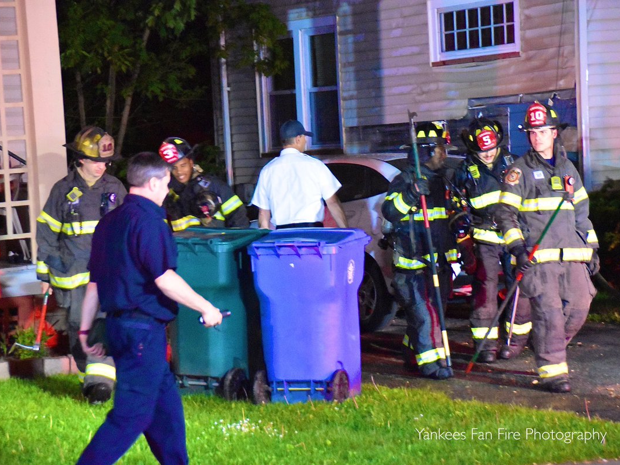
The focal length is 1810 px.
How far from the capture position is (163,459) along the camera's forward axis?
876 centimetres

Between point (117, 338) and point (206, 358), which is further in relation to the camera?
point (206, 358)

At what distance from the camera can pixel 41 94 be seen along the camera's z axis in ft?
53.8

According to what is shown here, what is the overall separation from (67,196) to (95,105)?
62.8 ft

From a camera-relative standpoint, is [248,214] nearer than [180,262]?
No

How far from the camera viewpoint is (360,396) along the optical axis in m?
12.6

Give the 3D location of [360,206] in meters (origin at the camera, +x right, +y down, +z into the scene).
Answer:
(0.50, -0.26, 17.97)

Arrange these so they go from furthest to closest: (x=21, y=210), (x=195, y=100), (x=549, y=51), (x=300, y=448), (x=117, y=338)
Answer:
(x=195, y=100) > (x=549, y=51) > (x=21, y=210) > (x=300, y=448) > (x=117, y=338)

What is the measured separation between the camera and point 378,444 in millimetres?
10470

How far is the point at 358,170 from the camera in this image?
60.2 feet

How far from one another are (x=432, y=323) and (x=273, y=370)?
218cm

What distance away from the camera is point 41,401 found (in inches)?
514

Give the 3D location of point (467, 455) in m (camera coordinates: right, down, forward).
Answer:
(0.85, 1.21, 9.85)

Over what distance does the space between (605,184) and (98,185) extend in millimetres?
9199

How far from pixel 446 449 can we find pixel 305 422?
1490 millimetres

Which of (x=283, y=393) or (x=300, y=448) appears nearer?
(x=300, y=448)

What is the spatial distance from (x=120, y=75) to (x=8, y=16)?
13.6 m

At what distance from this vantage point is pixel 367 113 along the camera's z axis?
85.5 ft

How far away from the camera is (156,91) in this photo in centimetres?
2737

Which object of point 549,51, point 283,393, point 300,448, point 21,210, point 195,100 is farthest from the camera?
point 195,100

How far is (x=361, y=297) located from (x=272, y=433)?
7.10 meters

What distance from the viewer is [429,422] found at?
11197 millimetres

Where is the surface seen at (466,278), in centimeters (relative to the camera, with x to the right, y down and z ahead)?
(151, 44, 1744)
